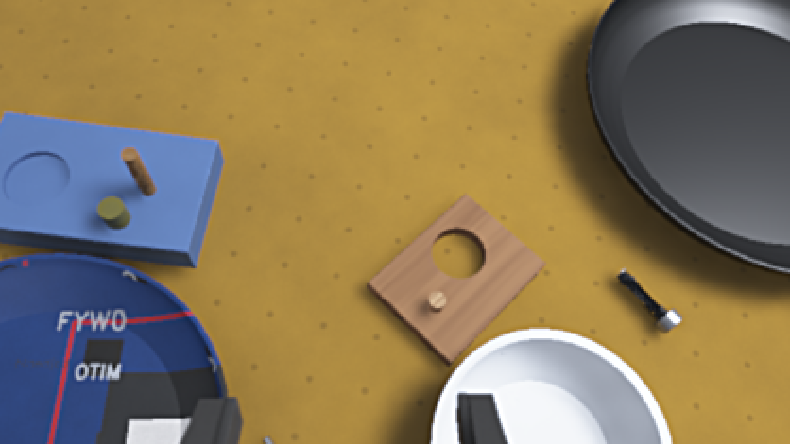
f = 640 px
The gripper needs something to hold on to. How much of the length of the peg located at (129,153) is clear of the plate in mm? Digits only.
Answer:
33
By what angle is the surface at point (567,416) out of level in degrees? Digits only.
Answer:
0
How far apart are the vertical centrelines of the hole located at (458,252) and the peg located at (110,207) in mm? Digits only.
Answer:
165
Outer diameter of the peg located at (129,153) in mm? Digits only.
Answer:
7
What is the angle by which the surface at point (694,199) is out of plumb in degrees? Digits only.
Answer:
89
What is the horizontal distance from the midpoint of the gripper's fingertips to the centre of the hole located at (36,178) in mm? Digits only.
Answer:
201
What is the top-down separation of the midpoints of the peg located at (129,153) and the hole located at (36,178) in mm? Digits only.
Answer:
53
